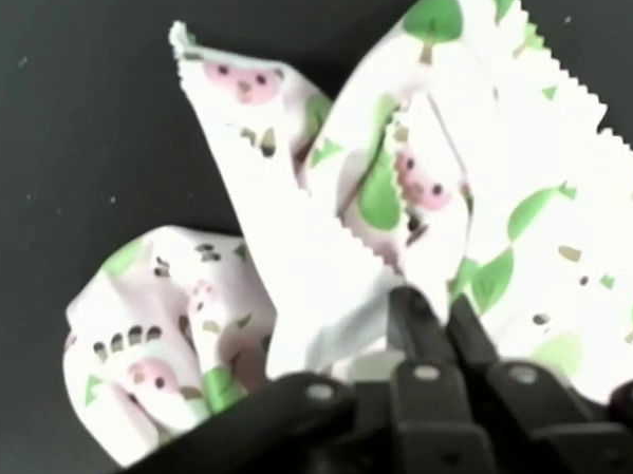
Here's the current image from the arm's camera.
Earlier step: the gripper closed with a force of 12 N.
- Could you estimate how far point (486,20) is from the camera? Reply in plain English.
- From the viewpoint of this photo, point (486,20) is 17.4 centimeters away.
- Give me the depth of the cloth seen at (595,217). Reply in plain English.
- From the look of it, the cloth seen at (595,217) is 18.8 centimeters from the camera.
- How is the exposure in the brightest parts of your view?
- The brightest areas are overexposed, washing out some of the detail.
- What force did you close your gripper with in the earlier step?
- 12 N.
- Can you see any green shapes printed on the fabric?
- Yes, there are green shapes.
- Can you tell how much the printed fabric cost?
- No, I can't tell its price from the photo.
